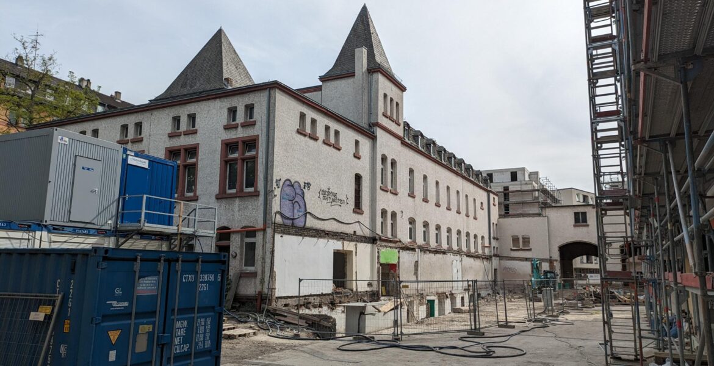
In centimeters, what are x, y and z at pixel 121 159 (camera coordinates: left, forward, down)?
(802, 1766, -80)

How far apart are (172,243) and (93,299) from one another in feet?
42.0

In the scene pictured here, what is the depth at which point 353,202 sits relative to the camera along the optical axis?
2769 cm

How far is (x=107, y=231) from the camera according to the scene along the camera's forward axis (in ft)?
55.7

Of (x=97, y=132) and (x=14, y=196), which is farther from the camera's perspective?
(x=97, y=132)

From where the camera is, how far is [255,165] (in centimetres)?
2248

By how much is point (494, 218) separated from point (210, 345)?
170ft

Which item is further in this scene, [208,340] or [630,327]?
[630,327]

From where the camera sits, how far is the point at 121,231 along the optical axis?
1702cm

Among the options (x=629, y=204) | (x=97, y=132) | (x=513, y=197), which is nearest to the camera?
(x=629, y=204)

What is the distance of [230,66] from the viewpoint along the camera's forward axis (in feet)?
99.0

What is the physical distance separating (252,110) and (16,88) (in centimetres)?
2173

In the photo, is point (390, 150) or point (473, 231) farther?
point (473, 231)

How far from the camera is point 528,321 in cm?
2378

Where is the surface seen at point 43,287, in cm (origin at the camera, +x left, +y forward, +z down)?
(432, 713, 143)

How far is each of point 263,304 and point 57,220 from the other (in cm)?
828

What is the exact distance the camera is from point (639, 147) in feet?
28.3

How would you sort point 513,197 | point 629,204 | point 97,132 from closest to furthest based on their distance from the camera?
point 629,204, point 97,132, point 513,197

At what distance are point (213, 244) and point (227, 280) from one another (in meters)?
1.66

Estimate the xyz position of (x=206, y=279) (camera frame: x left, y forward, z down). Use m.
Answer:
(2.51, 8.64, 1.61)

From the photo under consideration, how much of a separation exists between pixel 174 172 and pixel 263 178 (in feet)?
12.0

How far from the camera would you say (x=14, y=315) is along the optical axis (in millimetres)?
7309

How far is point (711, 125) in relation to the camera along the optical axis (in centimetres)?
710
